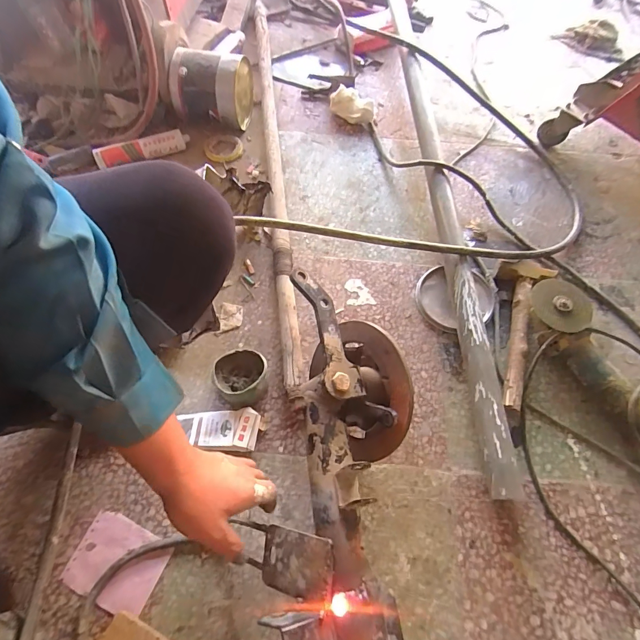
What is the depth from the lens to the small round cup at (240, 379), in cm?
62.6
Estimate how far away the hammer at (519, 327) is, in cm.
69.3
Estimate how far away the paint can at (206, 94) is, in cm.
92.8
